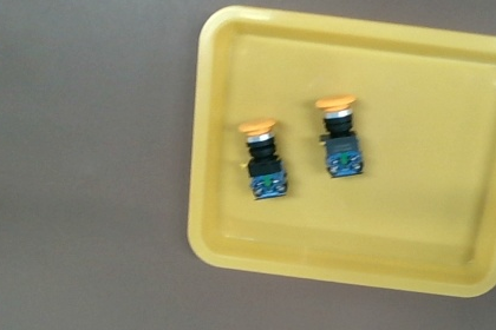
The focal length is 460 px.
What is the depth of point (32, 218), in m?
0.514
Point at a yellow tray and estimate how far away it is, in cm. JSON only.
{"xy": [448, 203], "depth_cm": 48.9}
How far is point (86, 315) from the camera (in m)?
0.541
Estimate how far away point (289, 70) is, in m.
0.463
